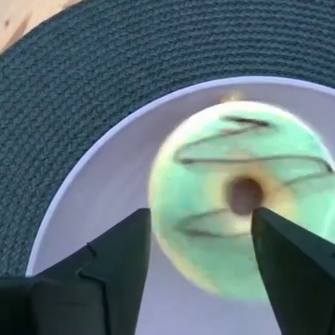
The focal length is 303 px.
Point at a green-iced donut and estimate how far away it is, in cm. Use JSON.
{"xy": [285, 201], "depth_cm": 10.7}
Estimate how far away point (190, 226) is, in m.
0.11
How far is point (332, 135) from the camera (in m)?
0.12
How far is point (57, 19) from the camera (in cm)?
15.6
